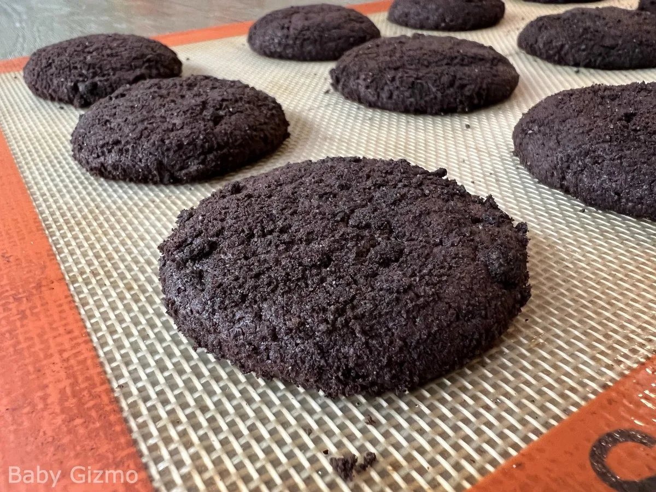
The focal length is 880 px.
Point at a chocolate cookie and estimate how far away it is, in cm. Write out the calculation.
Pixel: (345, 275)
Edges: (159, 273), (527, 275)
Apparent size = √((527 - 159)² + (275 - 273)²) = 368 px
True size ≈ 7.1 cm
Distance = focal length · true size / apparent size = 880 · 7.1 / 368 = 17.0 cm
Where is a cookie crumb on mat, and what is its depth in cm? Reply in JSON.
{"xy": [351, 464], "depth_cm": 14.5}
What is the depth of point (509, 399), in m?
0.156
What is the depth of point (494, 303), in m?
0.165
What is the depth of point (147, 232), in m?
0.212
